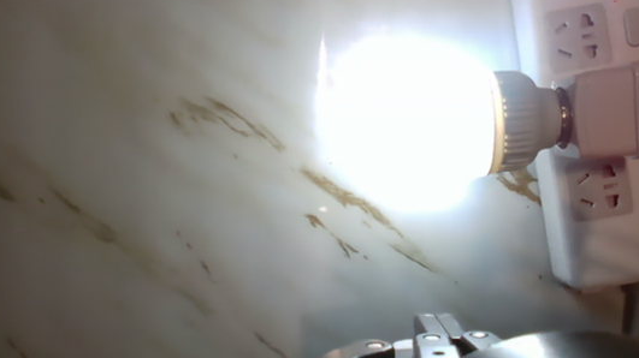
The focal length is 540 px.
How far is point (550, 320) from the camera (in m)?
0.34
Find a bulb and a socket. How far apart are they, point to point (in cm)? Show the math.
Bulb: at (408, 95), depth ≈ 33.7 cm
Socket: at (597, 177), depth ≈ 30.6 cm
Offset in the image plane ≈ 11.4 cm
Depth offset = 33.7 − 30.6 = 3.1 cm
Distance = √(offset in the image plane² + depth offset²) = √(11.4² + 3.1²) = 11.8 cm
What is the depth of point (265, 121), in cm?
34.1
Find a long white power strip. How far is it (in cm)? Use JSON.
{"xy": [587, 23], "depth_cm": 30.2}
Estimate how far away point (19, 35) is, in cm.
34.2
